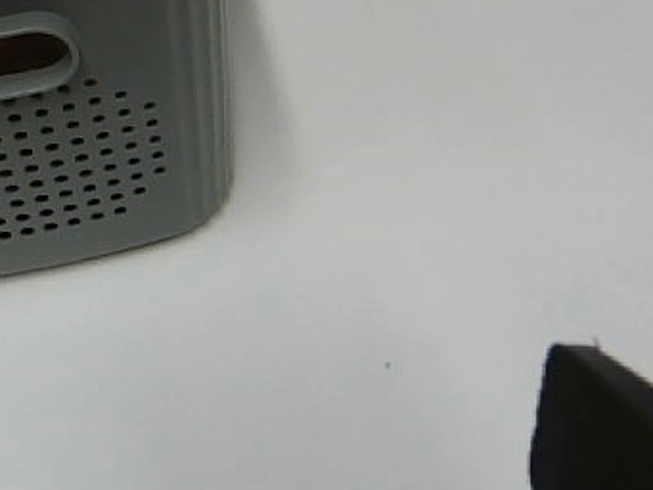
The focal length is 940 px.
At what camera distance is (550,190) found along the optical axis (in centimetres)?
47.8

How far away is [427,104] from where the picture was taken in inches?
20.17

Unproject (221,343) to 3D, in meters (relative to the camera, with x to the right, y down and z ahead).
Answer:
(-0.047, 0.044, 0.421)

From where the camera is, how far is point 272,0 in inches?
22.20

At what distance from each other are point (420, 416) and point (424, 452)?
0.052 ft

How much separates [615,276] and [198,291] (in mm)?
189

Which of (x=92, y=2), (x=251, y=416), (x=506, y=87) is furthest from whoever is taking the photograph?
(x=506, y=87)

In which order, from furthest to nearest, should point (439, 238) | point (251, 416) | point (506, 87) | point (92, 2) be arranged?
point (506, 87) → point (439, 238) → point (251, 416) → point (92, 2)

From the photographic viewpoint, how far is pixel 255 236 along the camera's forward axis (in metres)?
0.456

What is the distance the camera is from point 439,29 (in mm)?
549

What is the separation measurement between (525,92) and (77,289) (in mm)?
259

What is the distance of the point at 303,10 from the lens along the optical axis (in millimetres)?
558

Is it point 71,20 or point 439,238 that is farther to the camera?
point 439,238

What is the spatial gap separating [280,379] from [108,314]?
8.5cm

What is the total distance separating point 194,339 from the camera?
421mm

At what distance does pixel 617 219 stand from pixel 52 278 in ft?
0.883

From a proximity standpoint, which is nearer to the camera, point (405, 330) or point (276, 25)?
point (405, 330)

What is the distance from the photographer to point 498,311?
1.426ft

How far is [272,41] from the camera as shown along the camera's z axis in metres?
0.541

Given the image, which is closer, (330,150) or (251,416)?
(251,416)

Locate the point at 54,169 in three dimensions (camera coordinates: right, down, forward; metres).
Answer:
(-0.111, -0.031, 0.378)

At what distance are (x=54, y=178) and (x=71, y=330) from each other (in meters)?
0.077

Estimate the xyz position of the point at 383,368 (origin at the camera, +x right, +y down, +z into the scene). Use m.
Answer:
(0.024, 0.053, 0.416)
